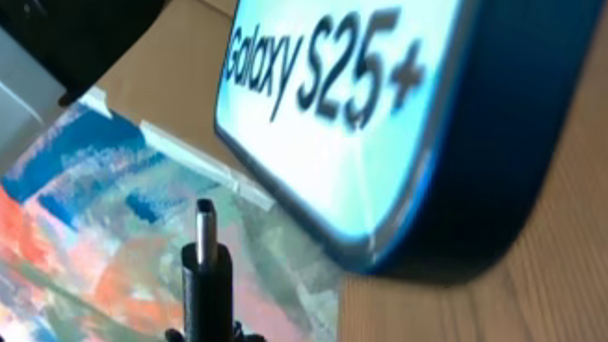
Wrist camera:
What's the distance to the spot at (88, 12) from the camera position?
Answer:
The distance from the camera to the spot at (88, 12) is 189mm.
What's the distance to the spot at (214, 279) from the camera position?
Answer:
The distance from the camera to the spot at (214, 279) is 85mm.
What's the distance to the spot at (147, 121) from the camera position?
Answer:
The distance from the camera to the spot at (147, 121) is 848mm.
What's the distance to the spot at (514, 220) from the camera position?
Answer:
The distance from the camera to the spot at (514, 220) is 39mm.
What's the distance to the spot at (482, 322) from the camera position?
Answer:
The distance from the camera to the spot at (482, 322) is 536mm.
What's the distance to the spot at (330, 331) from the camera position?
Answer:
The distance from the camera to the spot at (330, 331) is 1061mm.
